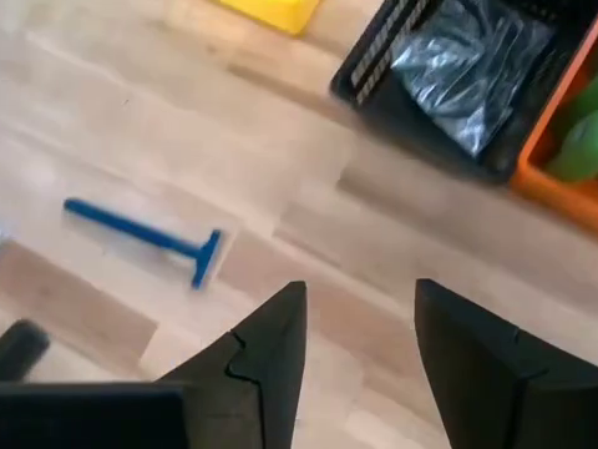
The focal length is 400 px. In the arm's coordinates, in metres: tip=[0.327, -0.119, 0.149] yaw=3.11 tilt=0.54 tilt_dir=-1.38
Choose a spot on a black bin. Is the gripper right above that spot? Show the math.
Black bin: at (457, 62)
Going straight down, the gripper lands at: (375, 293)
Offset right in the image ~ 0.055 m
Offset up in the image ~ 0.148 m
Image right, in the arm's axes = (cos(yaw), sin(yaw)) = (cos(3.11), sin(3.11)) = (-1.000, 0.032)
Image up, in the arm's axes = (-sin(yaw), cos(yaw)) = (-0.032, -1.000)
Move = offset right * image right + offset up * image up = 0.055 * (-1.000, 0.032) + 0.148 * (-0.032, -1.000) = (-0.060, -0.146) m
New position = tip + move = (0.327, -0.119) + (-0.060, -0.146) = (0.267, -0.265) m
Length of the move = sqrt((-0.060)**2 + (-0.146)**2) = 0.158 m
Lined up (within 0.02 m)? 0.158 >= 0.02, so no
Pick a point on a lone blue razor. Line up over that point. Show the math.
Lone blue razor: at (146, 237)
Going straight down, the gripper lands at: (375, 293)
Offset right in the image ~ -0.152 m
Offset up in the image ~ 0.036 m
Image right, in the arm's axes = (cos(yaw), sin(yaw)) = (cos(3.11), sin(3.11)) = (-1.000, 0.032)
Image up, in the arm's axes = (-sin(yaw), cos(yaw)) = (-0.032, -1.000)
Move = offset right * image right + offset up * image up = -0.152 * (-1.000, 0.032) + 0.036 * (-0.032, -1.000) = (0.151, -0.041) m
New position = tip + move = (0.327, -0.119) + (0.151, -0.041) = (0.478, -0.160) m
Length of the move = sqrt(0.151**2 + (-0.041)**2) = 0.156 m
Lined up already (within 0.02 m)? 0.156 >= 0.02, so no
